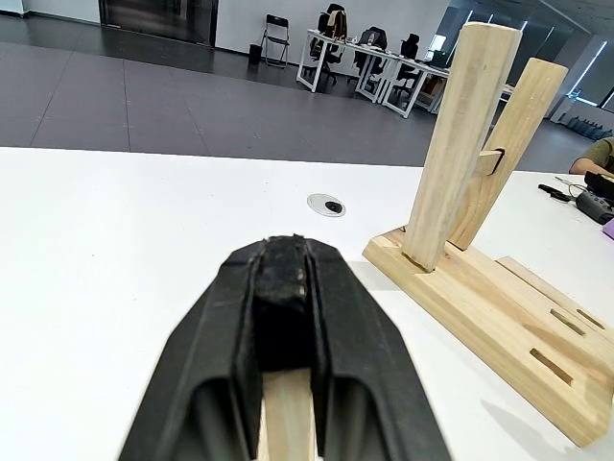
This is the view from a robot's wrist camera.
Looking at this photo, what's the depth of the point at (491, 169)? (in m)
Looks like 0.316 m.
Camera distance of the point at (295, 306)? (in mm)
Close to 66 mm.
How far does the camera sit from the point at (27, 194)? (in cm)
29.0 cm, roughly.
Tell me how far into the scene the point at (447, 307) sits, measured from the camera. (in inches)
Somewhere near 11.3 in.
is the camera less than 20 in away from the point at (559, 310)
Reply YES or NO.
YES
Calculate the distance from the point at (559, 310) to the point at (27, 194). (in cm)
The distance is about 57.7 cm.
